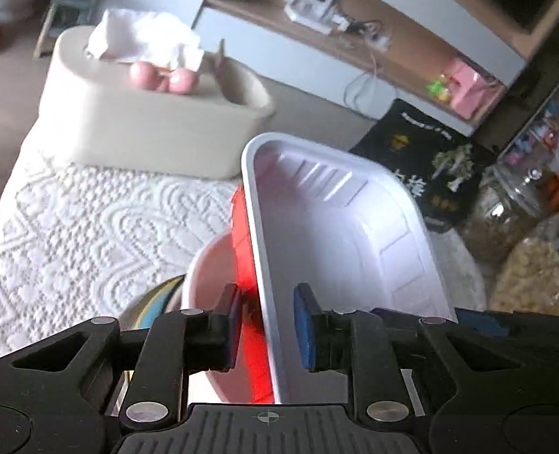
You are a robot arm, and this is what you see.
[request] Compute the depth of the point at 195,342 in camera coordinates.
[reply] 9.7 cm.
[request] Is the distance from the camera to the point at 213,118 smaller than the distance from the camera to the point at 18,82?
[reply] Yep.
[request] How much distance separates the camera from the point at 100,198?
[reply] 36.2 cm.
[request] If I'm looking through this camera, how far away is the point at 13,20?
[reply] 111.6 cm.
